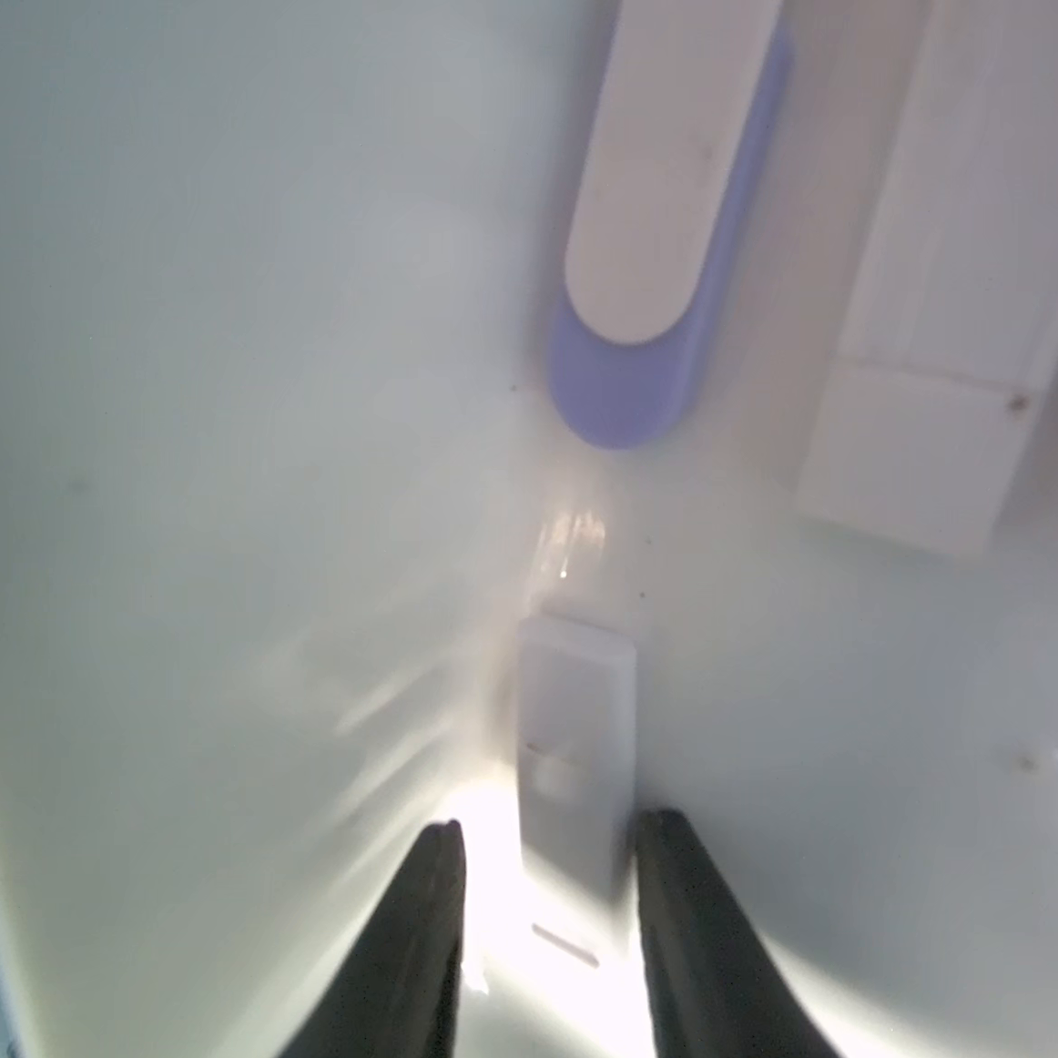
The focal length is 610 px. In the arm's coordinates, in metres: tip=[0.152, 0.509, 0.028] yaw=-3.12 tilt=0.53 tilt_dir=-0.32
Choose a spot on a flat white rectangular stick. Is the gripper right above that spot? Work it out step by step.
Flat white rectangular stick: at (941, 283)
Where the gripper would land: (541, 868)
Gap right in the image ≈ 0.040 m
Gap up in the image ≈ 0.080 m
Image right, in the arm's axes = (cos(yaw), sin(yaw)) = (cos(-3.12), sin(-3.12)) = (-1.000, -0.022)
Image up, in the arm's axes = (-sin(yaw), cos(yaw)) = (0.022, -1.000)
Move = gap right * image right + gap up * image up = 0.040 * (-1.000, -0.022) + 0.080 * (0.022, -1.000) = (-0.038, -0.081) m
New position = tip + move = (0.152, 0.509) + (-0.038, -0.081) = (0.114, 0.428) m
Distance to move = sqrt((-0.038)^2 + (-0.081)^2) = 0.089 m
Lined up (within 0.02 m)? 0.089 >= 0.02, so no
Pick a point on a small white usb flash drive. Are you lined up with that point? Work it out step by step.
Small white usb flash drive: at (575, 758)
Where the gripper would land: (541, 868)
Gap right in the image ≈ 0.005 m
Gap up in the image ≈ 0.020 m
Image right, in the arm's axes = (cos(yaw), sin(yaw)) = (cos(-3.12), sin(-3.12)) = (-1.000, -0.022)
Image up, in the arm's axes = (-sin(yaw), cos(yaw)) = (0.022, -1.000)
Move = gap right * image right + gap up * image up = 0.005 * (-1.000, -0.022) + 0.020 * (0.022, -1.000) = (-0.005, -0.020) m
New position = tip + move = (0.152, 0.509) + (-0.005, -0.020) = (0.147, 0.489) m
Distance to move = sqrt((-0.005)^2 + (-0.020)^2) = 0.021 m
Lined up (within 0.02 m)? 0.021 >= 0.02, so no
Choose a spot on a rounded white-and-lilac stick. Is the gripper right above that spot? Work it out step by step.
Rounded white-and-lilac stick: at (657, 238)
Where the gripper would land: (541, 868)
Gap right in the image ≈ 0.012 m
Gap up in the image ≈ 0.085 m
Image right, in the arm's axes = (cos(yaw), sin(yaw)) = (cos(-3.12), sin(-3.12)) = (-1.000, -0.022)
Image up, in the arm's axes = (-sin(yaw), cos(yaw)) = (0.022, -1.000)
Move = gap right * image right + gap up * image up = 0.012 * (-1.000, -0.022) + 0.085 * (0.022, -1.000) = (-0.010, -0.085) m
New position = tip + move = (0.152, 0.509) + (-0.010, -0.085) = (0.142, 0.424) m
Distance to move = sqrt((-0.010)^2 + (-0.085)^2) = 0.086 m
Lined up (within 0.02 m)? 0.086 >= 0.02, so no
